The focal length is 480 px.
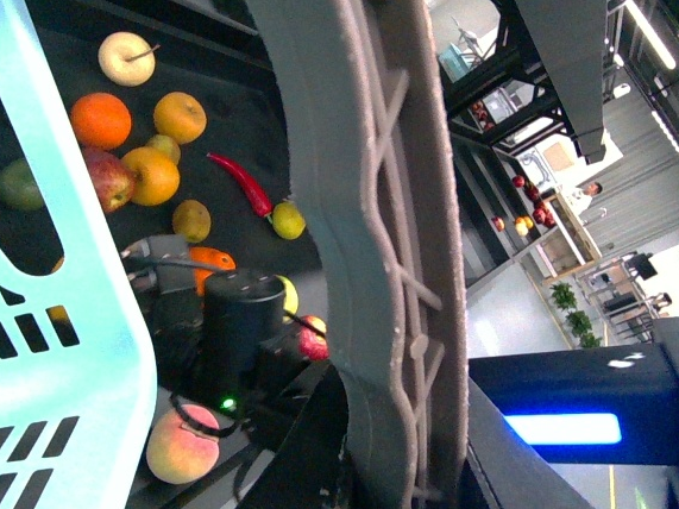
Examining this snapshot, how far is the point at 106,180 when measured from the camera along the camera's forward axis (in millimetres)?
568

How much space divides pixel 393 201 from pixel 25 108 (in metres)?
0.201

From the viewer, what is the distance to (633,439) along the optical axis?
0.226m

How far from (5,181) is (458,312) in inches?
22.94

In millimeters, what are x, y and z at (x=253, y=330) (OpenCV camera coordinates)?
(-56, 49, 310)

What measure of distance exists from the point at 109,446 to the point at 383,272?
204mm

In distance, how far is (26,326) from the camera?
0.793ft

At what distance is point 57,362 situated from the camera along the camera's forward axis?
0.788 feet

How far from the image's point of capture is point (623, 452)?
228mm

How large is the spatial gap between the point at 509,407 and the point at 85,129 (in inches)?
23.55

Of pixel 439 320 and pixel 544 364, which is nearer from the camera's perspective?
pixel 439 320

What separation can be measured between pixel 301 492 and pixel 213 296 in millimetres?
259

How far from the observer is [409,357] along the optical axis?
6.3 centimetres

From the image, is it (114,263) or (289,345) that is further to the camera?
(289,345)

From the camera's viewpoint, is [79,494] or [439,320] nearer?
[439,320]

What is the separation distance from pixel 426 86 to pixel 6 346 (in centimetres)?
27.2

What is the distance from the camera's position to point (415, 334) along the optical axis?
6.4 cm

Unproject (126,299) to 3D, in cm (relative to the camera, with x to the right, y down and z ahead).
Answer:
(-10.5, 2.2, 23.5)

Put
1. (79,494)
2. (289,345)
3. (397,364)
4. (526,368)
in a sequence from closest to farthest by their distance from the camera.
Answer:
(397,364) → (79,494) → (526,368) → (289,345)

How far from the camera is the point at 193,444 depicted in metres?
0.507

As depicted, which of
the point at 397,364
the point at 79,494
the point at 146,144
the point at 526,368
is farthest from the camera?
the point at 146,144

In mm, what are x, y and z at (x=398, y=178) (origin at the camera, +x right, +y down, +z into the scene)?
(8, -10, 62)

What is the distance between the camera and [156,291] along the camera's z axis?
0.355 m
